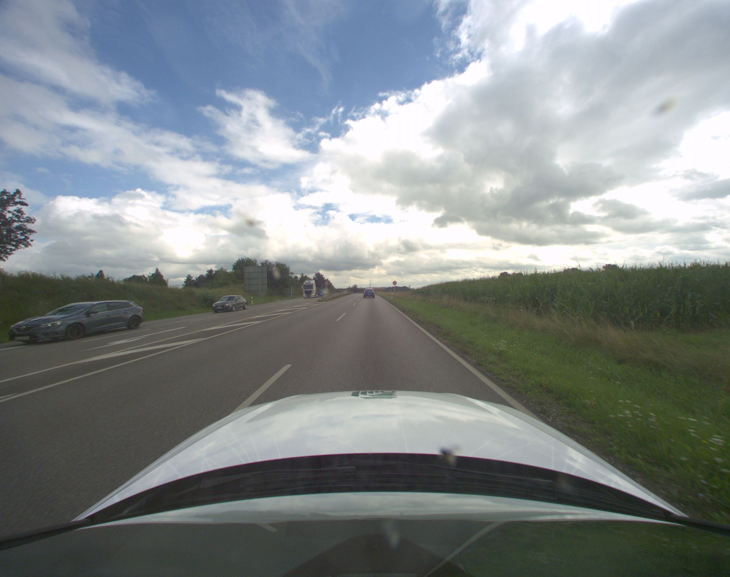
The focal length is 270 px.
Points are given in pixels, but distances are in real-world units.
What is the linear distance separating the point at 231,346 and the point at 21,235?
1800 centimetres

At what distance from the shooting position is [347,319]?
1403 centimetres

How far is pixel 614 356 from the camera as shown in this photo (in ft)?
19.5

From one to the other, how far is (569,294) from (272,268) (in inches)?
2896

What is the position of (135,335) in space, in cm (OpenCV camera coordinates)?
(-932, 192, 1085)

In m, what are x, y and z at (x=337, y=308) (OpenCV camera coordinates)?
(-2.60, 1.69, 22.11)

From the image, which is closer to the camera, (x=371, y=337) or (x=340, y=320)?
(x=371, y=337)

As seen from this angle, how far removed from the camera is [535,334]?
8.80 metres

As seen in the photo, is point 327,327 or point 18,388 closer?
point 18,388

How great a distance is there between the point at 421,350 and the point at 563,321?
15.3ft

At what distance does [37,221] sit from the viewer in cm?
1658

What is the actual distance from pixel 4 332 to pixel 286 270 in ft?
203

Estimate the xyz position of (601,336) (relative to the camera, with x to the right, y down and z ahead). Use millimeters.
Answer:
(5592, 1185, 6614)

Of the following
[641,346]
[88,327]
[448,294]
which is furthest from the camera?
[448,294]

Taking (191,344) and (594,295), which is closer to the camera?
(191,344)

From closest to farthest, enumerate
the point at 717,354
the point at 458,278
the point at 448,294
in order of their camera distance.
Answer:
the point at 717,354
the point at 448,294
the point at 458,278

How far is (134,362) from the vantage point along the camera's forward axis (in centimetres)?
606

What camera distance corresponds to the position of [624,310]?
8.59 metres

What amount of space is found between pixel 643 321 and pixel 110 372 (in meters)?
14.2

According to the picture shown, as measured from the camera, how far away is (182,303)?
26909 millimetres

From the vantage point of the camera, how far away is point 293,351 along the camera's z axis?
6.77 metres

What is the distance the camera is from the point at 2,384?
492cm

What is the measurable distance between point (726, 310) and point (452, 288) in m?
14.9
